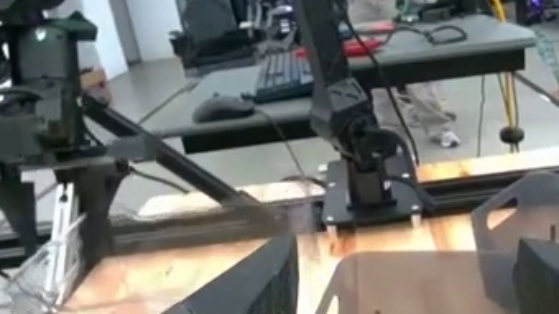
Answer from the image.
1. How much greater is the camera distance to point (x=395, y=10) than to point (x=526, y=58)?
46.9 centimeters
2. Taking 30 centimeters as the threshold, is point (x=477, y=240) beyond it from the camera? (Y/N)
Y
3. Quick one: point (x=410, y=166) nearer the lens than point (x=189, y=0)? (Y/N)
Y
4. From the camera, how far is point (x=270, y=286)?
8.2 centimeters
